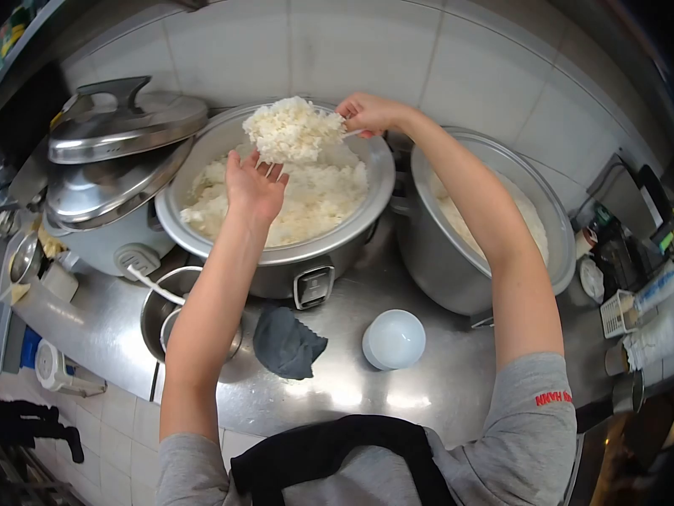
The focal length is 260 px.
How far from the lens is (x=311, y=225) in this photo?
1.218 ft

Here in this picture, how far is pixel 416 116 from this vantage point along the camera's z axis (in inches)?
10.79

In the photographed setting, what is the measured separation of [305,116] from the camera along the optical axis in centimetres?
28.6

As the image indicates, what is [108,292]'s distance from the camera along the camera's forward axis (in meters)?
0.503

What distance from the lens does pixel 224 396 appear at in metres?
0.432

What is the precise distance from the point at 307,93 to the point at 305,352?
562 millimetres

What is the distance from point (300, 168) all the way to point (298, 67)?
0.787ft

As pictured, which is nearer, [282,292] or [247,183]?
[247,183]

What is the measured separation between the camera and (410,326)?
446mm

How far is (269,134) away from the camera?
0.924 feet

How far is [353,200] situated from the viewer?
0.445 metres

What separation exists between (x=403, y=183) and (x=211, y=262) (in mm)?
364

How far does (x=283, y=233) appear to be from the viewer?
0.366 m

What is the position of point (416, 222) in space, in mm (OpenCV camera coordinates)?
(149, -57, 469)

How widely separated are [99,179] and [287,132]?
438 mm

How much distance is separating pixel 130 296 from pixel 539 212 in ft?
3.534

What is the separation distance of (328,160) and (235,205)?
348 mm

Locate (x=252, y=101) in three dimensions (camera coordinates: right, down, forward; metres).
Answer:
(-0.205, -0.385, 0.547)

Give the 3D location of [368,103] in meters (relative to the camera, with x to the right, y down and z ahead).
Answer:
(0.043, -0.193, 0.295)
